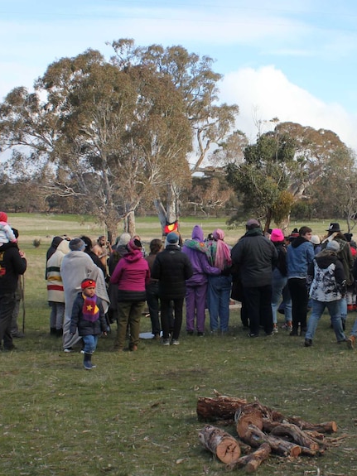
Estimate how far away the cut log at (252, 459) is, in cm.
483.2
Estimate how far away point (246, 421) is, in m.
5.31
